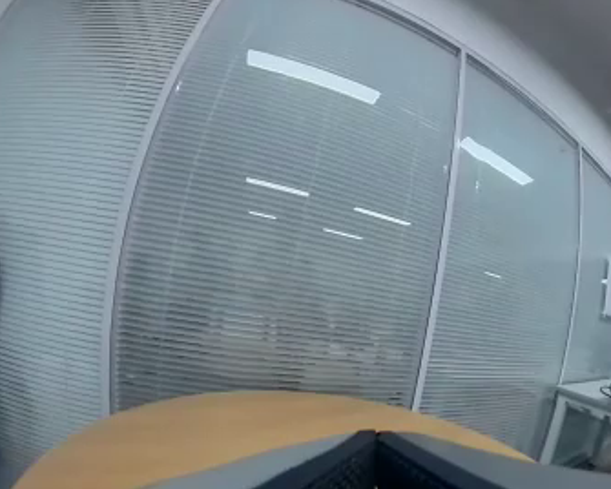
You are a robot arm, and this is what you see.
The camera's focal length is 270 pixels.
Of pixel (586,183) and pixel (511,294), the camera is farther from pixel (586,183).
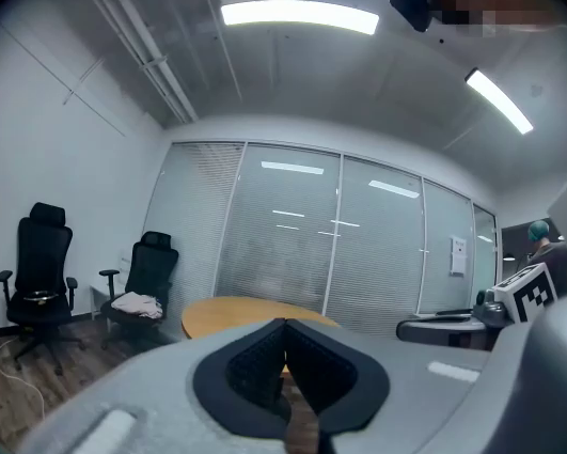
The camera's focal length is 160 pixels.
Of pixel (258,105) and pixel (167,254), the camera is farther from pixel (258,105).
